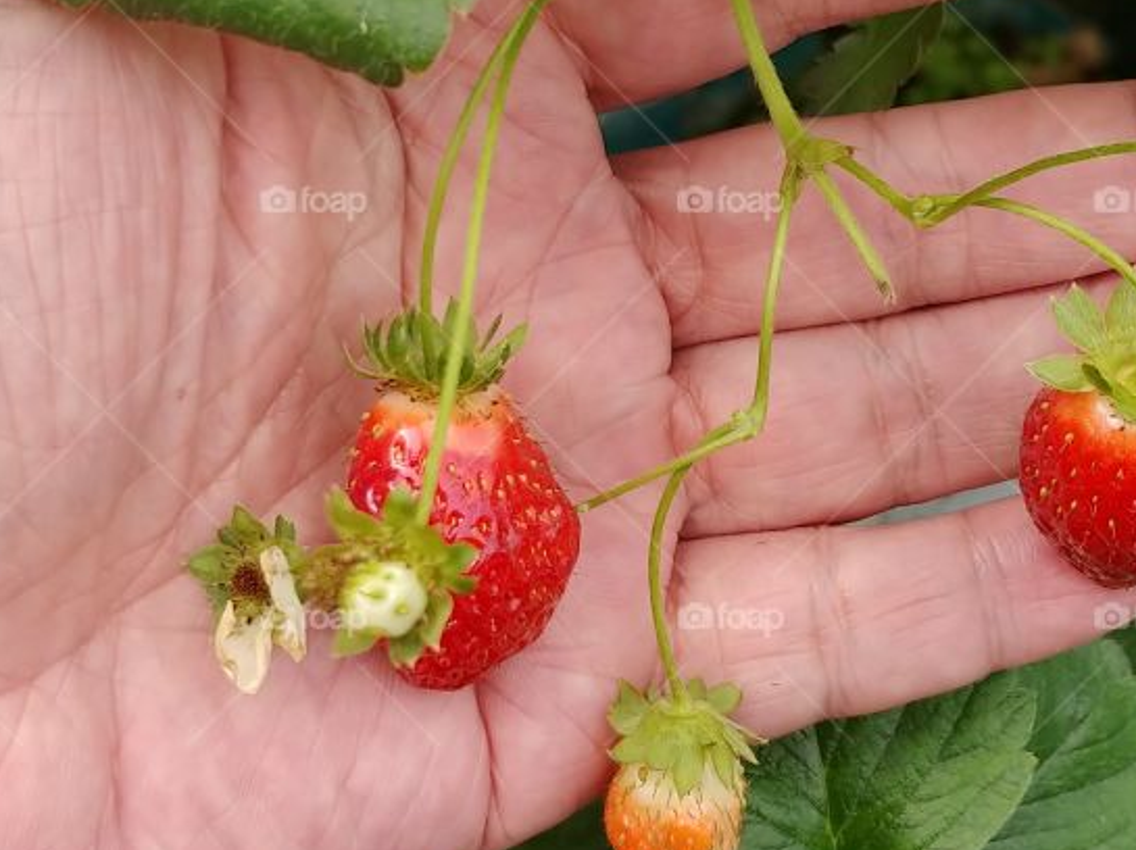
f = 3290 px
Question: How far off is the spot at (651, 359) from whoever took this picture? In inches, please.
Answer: 15.9 in

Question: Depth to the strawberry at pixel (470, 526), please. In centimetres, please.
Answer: 33.8 cm

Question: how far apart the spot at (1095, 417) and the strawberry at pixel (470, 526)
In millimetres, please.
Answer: 67 mm

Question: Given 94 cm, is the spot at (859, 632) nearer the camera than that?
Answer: Yes

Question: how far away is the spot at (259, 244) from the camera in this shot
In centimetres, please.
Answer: 37.8 cm

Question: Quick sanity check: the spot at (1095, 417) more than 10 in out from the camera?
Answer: Yes

